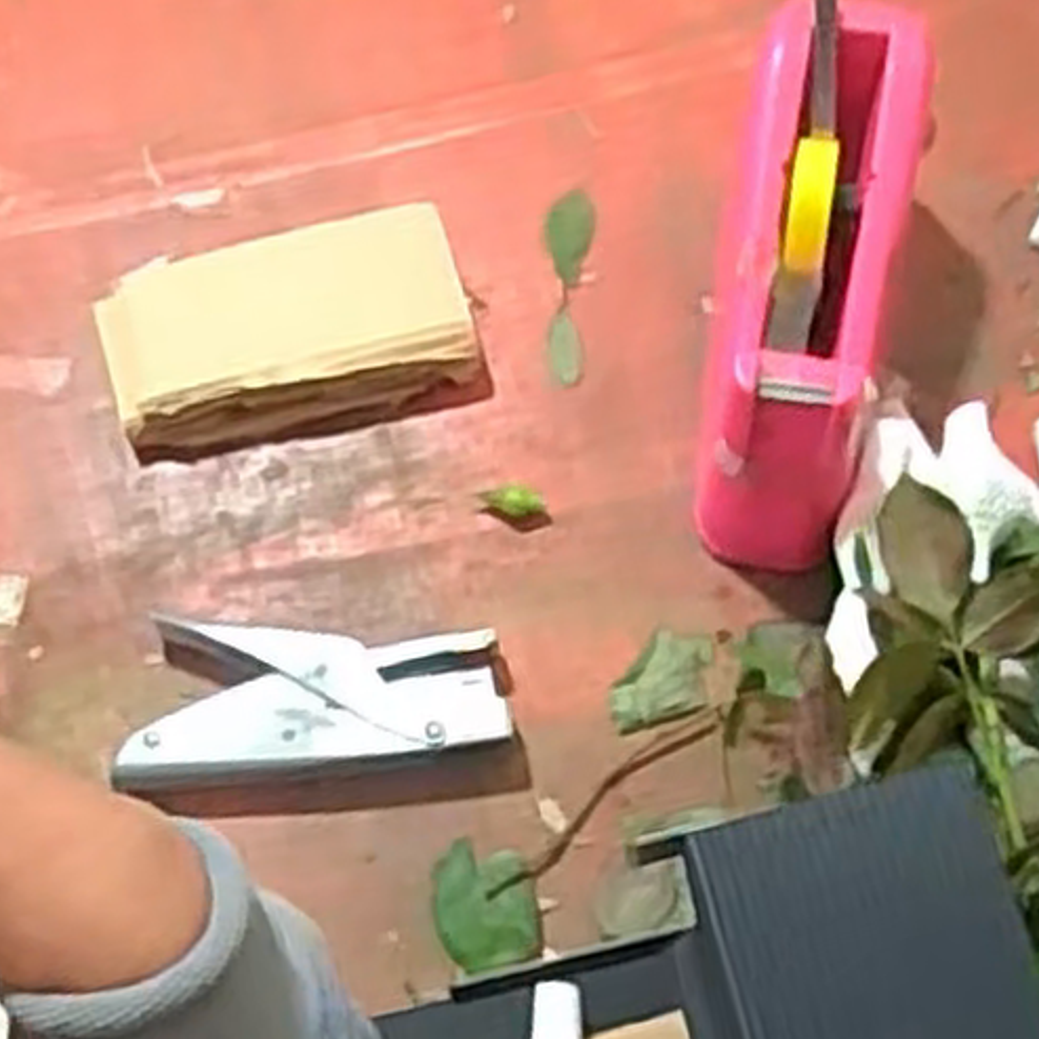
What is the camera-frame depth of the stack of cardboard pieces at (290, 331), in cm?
67.6
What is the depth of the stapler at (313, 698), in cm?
62.4
